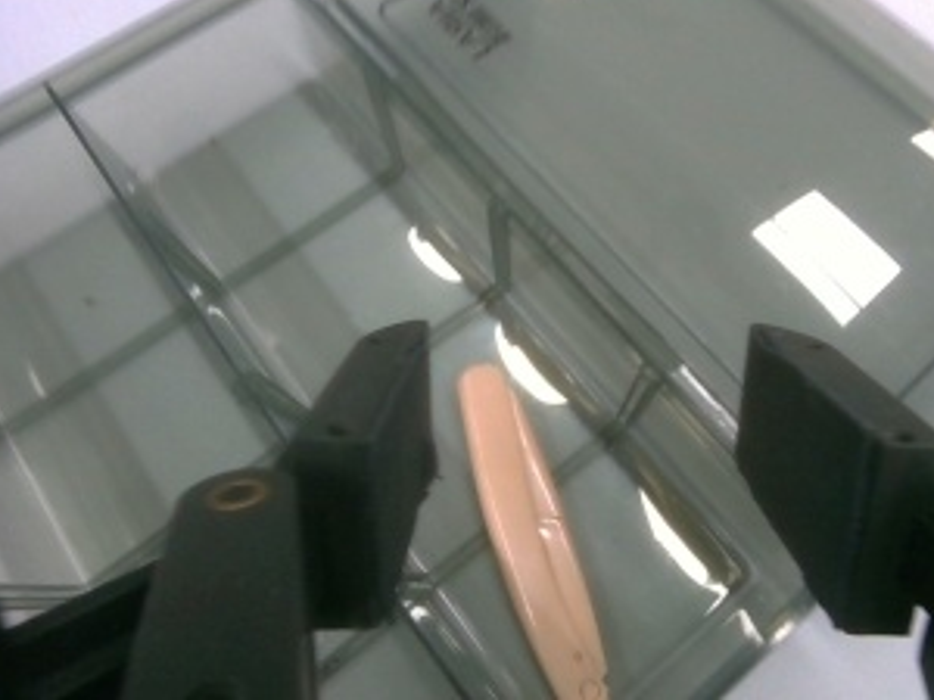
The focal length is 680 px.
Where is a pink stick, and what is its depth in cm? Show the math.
Location: (533, 530)
Endpoints: (493, 546), (564, 523)
Span in pixels = √((564 − 493)² + (546 − 523)²) = 75 px
Real span ≈ 1.7 cm
Distance = focal length × real span / span in pixels = 680 × 1.7 / 75 = 15.4 cm
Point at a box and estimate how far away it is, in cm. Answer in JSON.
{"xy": [147, 266], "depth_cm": 18.7}
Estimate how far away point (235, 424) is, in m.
0.172
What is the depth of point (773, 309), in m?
0.183
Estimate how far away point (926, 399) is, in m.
0.174
